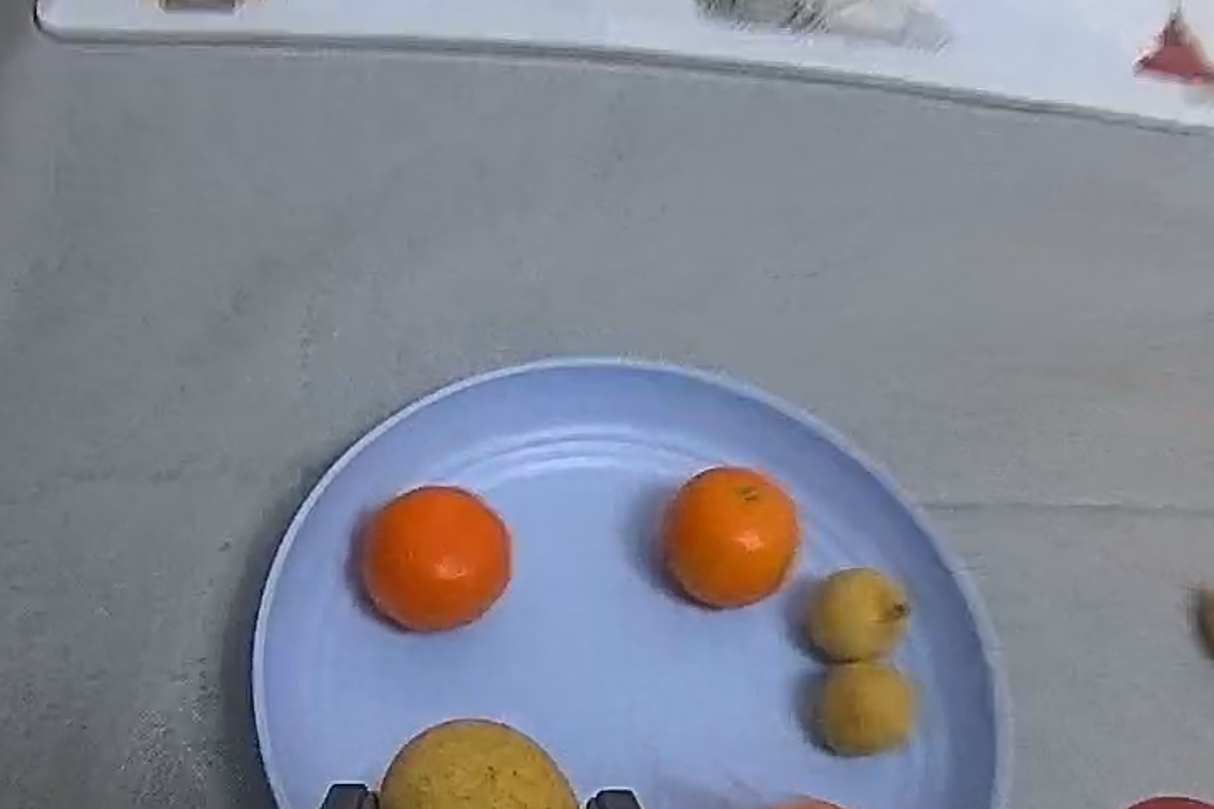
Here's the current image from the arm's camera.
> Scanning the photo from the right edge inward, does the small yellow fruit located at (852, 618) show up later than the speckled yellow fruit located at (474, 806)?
no
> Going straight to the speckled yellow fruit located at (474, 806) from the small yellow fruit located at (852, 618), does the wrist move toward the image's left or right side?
left
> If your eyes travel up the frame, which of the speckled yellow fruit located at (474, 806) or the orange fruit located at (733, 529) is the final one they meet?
the orange fruit
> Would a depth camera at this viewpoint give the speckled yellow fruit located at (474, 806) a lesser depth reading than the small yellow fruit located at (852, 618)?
yes
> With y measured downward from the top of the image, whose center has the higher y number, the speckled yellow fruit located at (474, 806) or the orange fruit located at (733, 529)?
the speckled yellow fruit
